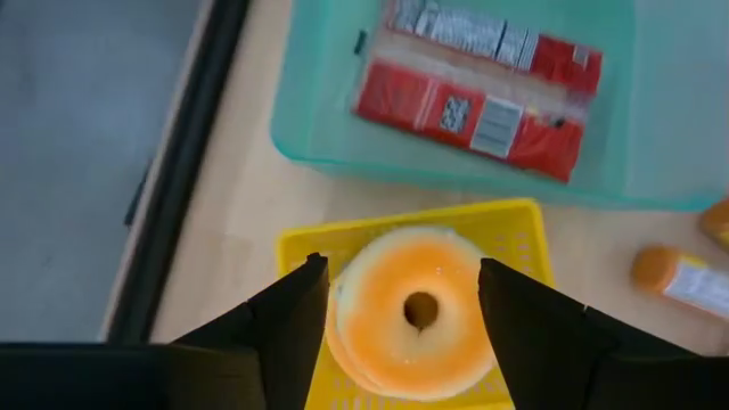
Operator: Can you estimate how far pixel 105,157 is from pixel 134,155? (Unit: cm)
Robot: 9.7 centimeters
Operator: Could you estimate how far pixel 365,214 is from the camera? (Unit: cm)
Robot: 27.1 centimeters
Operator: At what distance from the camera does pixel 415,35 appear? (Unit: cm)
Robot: 27.0 centimeters
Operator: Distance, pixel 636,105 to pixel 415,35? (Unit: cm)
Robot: 17.5 centimeters
